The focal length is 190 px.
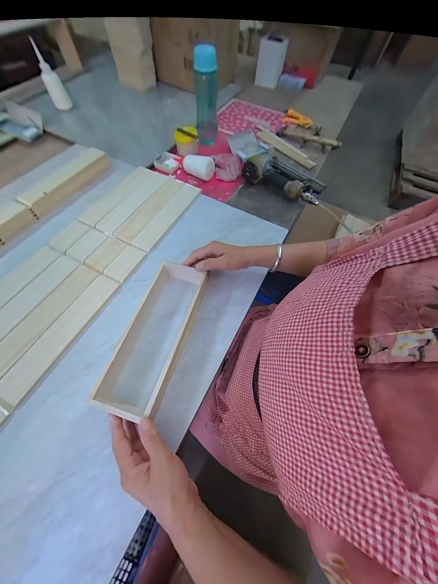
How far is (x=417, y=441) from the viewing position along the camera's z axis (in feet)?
0.39

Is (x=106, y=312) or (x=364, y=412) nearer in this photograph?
(x=364, y=412)

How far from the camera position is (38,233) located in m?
0.48

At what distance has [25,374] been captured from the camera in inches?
13.89

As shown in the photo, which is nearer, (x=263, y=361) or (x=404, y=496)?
(x=404, y=496)

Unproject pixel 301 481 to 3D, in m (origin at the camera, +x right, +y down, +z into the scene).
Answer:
(0.065, 0.150, 0.152)

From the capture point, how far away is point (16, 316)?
398mm

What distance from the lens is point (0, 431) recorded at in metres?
0.31

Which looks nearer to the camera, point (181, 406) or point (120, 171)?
point (181, 406)

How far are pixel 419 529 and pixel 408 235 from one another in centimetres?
19.9

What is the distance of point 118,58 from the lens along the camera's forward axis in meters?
0.84

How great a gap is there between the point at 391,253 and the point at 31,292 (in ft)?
2.03

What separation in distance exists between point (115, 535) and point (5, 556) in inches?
5.59

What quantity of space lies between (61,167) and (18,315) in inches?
20.08

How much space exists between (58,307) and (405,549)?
54.9 centimetres

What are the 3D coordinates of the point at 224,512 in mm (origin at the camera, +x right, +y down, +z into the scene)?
(21, 854, 740)

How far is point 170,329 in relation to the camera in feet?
1.34

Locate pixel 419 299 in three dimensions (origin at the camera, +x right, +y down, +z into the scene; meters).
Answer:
(0.147, 0.006, 0.141)

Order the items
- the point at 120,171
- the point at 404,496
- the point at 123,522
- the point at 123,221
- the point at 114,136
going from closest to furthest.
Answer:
the point at 404,496
the point at 123,522
the point at 123,221
the point at 120,171
the point at 114,136

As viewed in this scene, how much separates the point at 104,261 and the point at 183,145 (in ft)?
1.65

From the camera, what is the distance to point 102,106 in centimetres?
76.1

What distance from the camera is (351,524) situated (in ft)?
0.39

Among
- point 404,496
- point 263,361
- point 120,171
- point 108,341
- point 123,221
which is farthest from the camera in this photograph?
point 120,171
